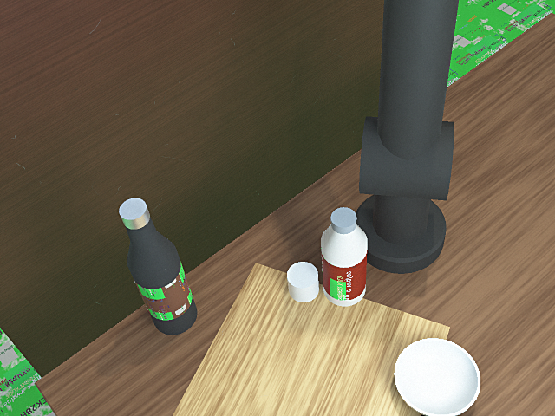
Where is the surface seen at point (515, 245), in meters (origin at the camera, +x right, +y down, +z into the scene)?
(0.329, 0.052, 0.941)

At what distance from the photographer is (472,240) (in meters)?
0.95

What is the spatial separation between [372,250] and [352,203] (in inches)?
4.59

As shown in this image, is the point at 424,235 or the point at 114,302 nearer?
the point at 424,235

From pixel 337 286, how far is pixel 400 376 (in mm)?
134

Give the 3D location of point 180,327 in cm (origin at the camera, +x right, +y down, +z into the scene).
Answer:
(-12.6, 15.5, 88.7)

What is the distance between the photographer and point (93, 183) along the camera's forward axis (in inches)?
44.08

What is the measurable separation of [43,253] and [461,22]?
1.87 m

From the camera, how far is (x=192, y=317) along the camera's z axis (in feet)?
2.94

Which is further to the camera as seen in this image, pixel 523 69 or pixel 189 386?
pixel 523 69

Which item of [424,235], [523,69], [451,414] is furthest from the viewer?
[523,69]

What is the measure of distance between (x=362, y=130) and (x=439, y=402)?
885mm

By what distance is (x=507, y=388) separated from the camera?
0.82m

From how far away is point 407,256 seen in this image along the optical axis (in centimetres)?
90.2

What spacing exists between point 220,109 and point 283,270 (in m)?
0.40

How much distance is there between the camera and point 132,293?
4.482 ft

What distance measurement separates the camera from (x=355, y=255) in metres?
0.82

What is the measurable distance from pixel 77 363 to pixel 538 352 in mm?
583

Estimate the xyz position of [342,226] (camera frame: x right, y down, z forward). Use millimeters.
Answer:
(76, 22, 789)

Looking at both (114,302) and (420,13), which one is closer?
(420,13)

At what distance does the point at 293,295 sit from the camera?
0.91 meters

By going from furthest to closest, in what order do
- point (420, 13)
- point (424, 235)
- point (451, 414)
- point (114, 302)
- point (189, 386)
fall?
point (114, 302) → point (424, 235) → point (189, 386) → point (451, 414) → point (420, 13)

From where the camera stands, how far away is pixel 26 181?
1.03 m
